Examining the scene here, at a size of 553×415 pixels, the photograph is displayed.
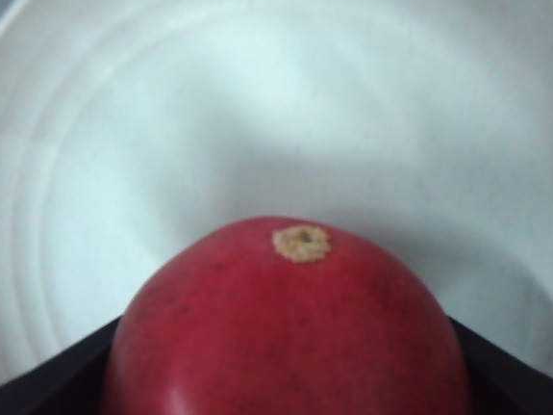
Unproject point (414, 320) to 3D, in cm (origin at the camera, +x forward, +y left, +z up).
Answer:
(7.5, -2.4, -2.0)

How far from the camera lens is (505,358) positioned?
0.088 meters

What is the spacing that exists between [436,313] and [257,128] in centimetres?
7.1

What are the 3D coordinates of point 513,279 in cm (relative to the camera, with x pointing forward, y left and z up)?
(11.6, -6.3, -1.9)

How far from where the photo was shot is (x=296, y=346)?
0.066 metres

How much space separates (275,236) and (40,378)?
5.1 cm

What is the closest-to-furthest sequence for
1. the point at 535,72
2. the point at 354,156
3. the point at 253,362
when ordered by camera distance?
the point at 253,362 → the point at 535,72 → the point at 354,156

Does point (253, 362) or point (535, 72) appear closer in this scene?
point (253, 362)

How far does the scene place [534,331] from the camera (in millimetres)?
115

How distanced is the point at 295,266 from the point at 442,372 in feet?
0.102

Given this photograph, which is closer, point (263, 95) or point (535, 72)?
point (535, 72)

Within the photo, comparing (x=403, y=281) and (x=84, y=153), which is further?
(x=84, y=153)

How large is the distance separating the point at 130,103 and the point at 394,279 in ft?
0.314

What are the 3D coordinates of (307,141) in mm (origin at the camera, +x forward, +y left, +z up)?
(124, -9, 19)

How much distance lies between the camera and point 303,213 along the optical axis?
12.8cm

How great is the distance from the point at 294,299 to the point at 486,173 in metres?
0.070

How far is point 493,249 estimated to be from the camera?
117 millimetres

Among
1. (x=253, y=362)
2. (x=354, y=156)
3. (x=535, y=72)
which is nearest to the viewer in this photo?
(x=253, y=362)

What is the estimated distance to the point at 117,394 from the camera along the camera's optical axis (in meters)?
0.074

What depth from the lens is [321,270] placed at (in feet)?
0.249

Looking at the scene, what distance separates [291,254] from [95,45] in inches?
3.55

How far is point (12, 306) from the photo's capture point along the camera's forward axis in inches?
5.68

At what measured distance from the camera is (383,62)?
11.5 centimetres
